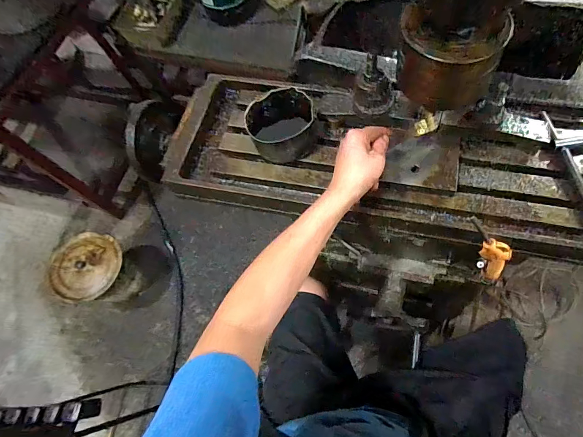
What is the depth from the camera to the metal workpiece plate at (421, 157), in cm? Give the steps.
Opposite edges: (386, 161), (459, 161)
True size across the line of sight ≈ 11.3 cm
Apparent size = 459 − 386 = 73 px
Focal length ≈ 330 px
Distance = focal length × true size ÷ apparent size = 330 × 11.3 ÷ 73 = 51.1 cm
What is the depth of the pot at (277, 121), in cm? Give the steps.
Opposite edges: (281, 87), (281, 164)
True size across the line of sight ≈ 12.5 cm
Apparent size = 164 − 87 = 77 px
Distance = focal length × true size ÷ apparent size = 330 × 12.5 ÷ 77 = 53.6 cm
